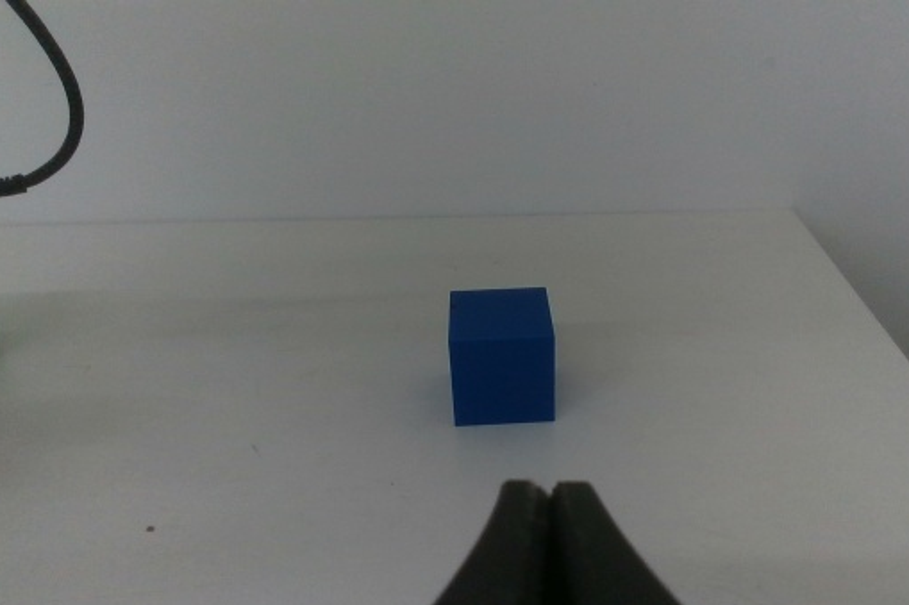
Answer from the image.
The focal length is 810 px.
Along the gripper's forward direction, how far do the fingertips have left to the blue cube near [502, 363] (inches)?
About 10.0in.
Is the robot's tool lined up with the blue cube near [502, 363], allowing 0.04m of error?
No.
